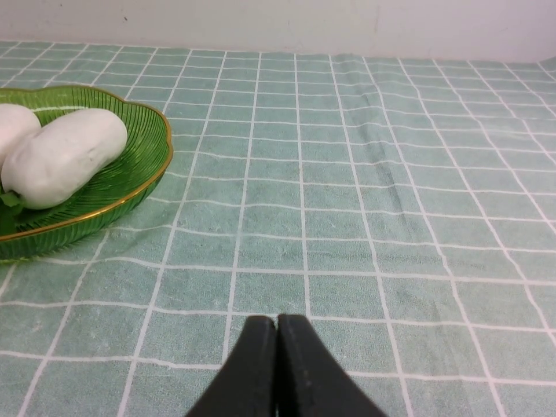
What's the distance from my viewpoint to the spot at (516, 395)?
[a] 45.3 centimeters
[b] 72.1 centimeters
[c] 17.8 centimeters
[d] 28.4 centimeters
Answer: [d] 28.4 centimeters
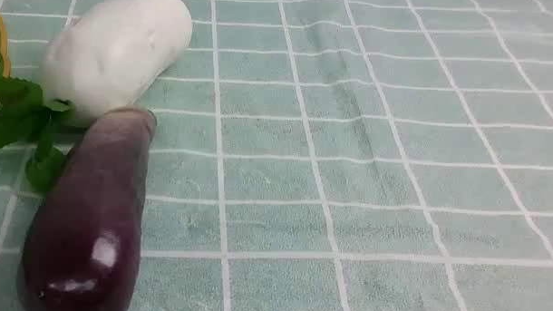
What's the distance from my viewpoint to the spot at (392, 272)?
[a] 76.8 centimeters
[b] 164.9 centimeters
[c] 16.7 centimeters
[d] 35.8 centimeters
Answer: [d] 35.8 centimeters
